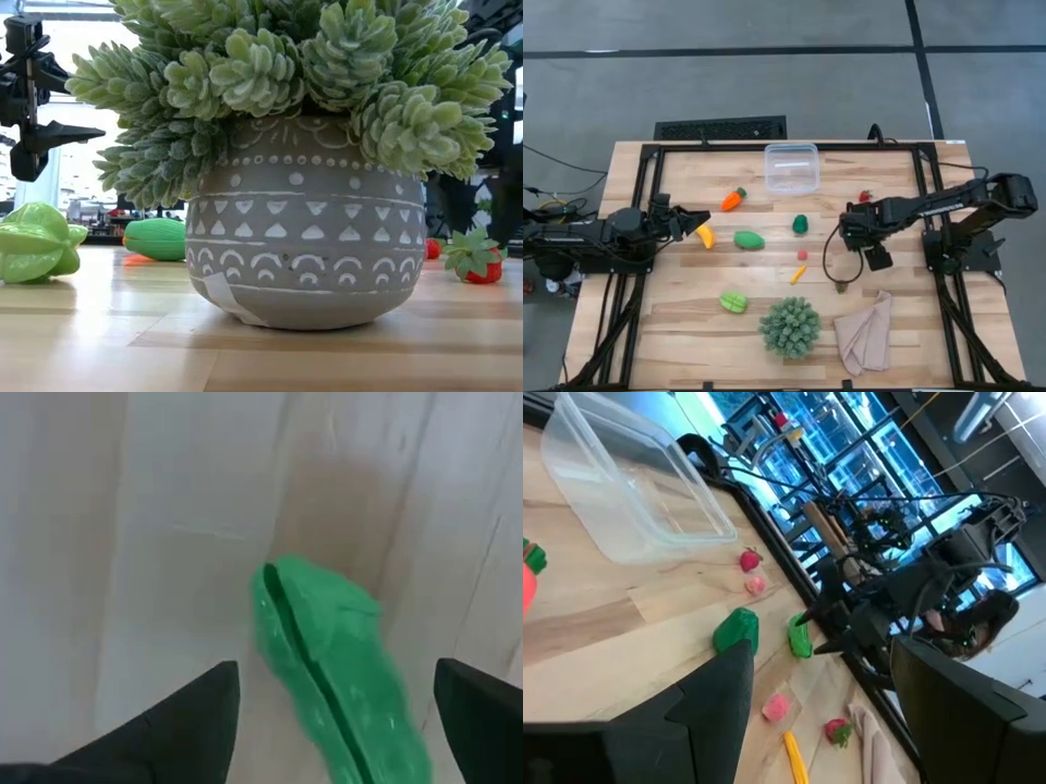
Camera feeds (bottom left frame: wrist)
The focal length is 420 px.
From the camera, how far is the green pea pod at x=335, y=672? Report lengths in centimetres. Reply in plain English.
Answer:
The distance from the camera to the green pea pod at x=335, y=672 is 10.4 cm.
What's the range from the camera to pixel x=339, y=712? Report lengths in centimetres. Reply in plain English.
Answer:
Seen from the camera, pixel x=339, y=712 lies at a depth of 10.7 cm.
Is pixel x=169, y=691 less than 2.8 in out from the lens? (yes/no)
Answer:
No
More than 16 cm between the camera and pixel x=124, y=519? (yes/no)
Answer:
No
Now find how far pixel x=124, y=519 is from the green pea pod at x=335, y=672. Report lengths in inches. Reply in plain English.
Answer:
Measured in 3D, the distance from the green pea pod at x=335, y=672 to pixel x=124, y=519 is 2.8 in.
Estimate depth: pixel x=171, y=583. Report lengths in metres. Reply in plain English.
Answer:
Looking through the camera, pixel x=171, y=583 is about 0.127 m away.
